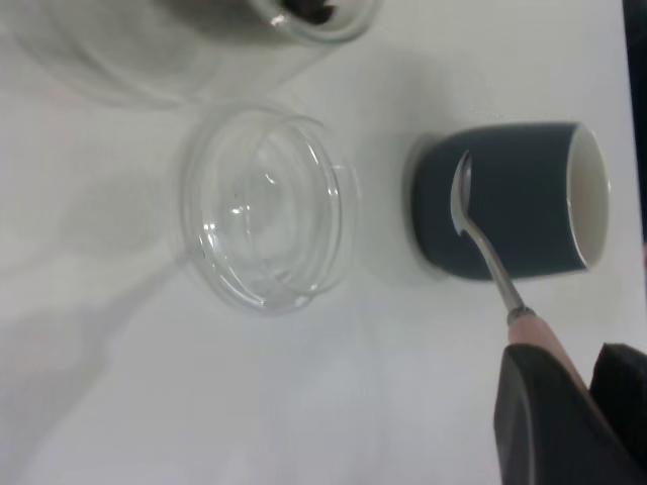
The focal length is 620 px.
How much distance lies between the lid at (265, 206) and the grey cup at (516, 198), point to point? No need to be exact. About 13 centimeters
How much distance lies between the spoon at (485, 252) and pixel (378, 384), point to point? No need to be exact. About 9 centimeters
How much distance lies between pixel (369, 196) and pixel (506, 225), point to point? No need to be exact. About 7 centimeters
